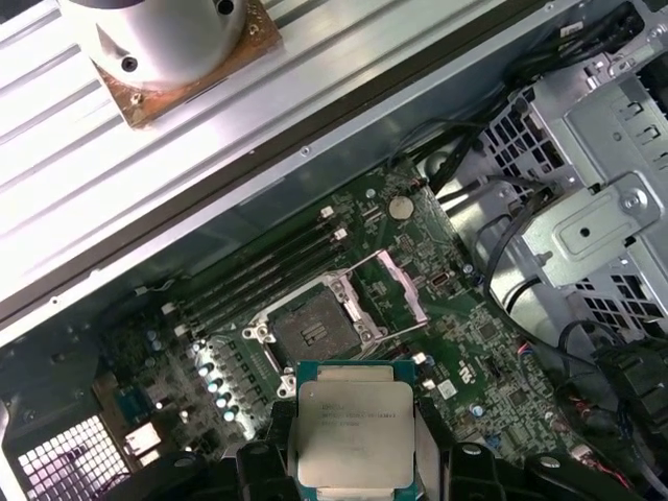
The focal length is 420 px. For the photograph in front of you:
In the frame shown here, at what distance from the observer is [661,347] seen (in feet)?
0.872

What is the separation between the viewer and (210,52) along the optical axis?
0.346m

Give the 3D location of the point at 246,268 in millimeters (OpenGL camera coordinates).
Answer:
(-70, -11, -340)

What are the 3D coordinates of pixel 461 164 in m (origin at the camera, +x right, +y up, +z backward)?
(0.115, 0.080, -0.365)

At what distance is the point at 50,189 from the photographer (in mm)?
370

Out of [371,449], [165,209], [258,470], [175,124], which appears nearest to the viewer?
[258,470]

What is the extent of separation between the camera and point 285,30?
0.377m

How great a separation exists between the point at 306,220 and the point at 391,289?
0.090 metres

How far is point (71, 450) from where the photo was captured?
26.4 cm

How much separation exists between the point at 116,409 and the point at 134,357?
4.1 centimetres

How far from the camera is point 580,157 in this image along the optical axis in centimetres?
26.4

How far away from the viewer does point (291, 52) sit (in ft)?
1.231

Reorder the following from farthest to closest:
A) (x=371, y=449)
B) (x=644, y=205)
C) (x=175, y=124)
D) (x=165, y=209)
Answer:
(x=175, y=124), (x=644, y=205), (x=165, y=209), (x=371, y=449)

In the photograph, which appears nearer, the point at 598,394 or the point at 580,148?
the point at 580,148

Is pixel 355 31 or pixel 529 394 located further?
pixel 355 31

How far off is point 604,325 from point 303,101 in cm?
31.8

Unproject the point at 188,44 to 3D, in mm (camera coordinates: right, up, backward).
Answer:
(-114, 167, -327)

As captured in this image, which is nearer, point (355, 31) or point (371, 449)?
point (371, 449)

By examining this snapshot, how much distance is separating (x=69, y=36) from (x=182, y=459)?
16.76 inches

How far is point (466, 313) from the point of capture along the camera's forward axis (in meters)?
0.339

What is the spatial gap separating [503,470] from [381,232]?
0.813 ft

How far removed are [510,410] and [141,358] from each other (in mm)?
305

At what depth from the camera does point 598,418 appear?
1.060 ft
